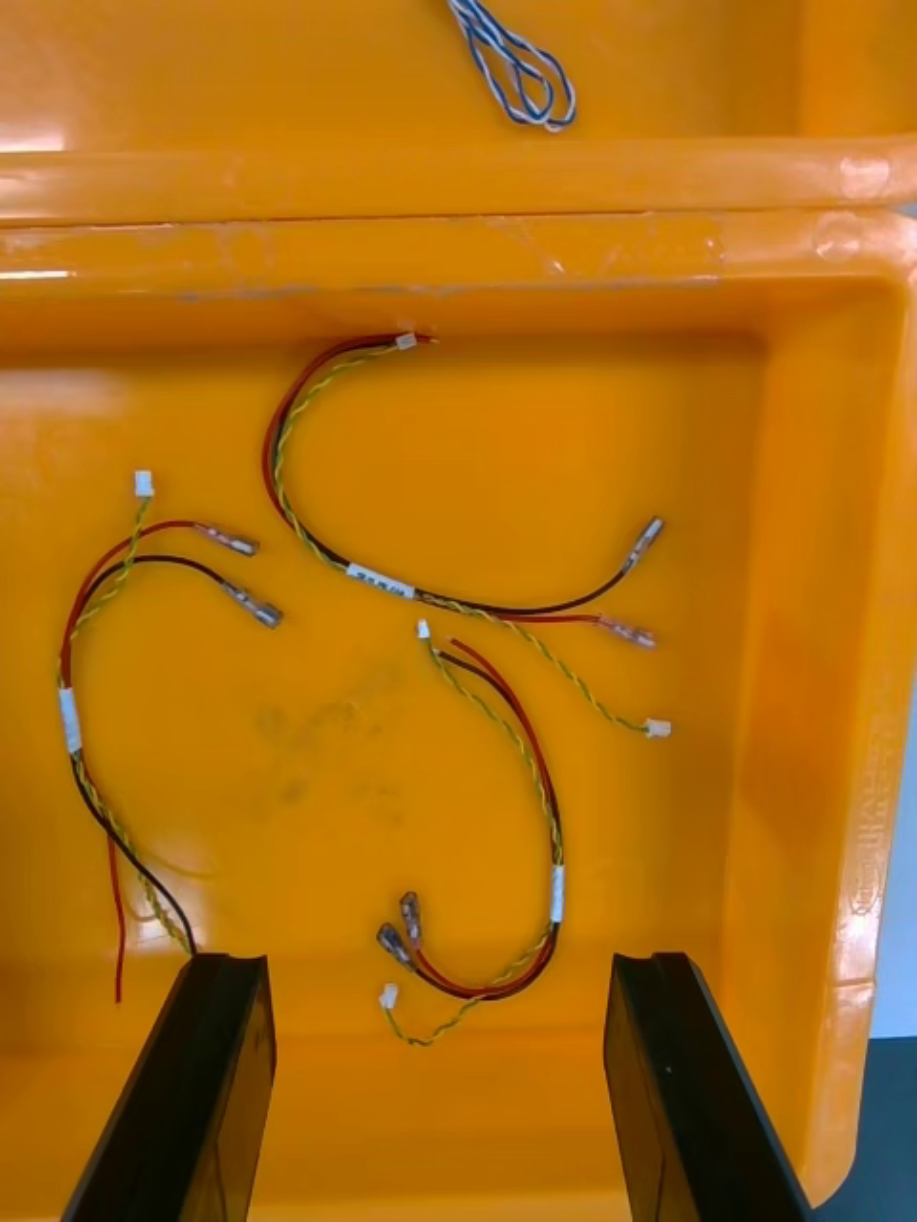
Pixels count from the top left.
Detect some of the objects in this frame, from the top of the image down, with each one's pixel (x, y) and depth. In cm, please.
1. blue white twisted cable: [537, 90], 22.1 cm
2. orange plastic bin: [174, 111], 22.0 cm
3. wire harness: [342, 359], 23.8 cm
4. orange plastic bin: [742, 380], 24.3 cm
5. wire harness: [107, 577], 25.2 cm
6. wire harness: [411, 955], 29.3 cm

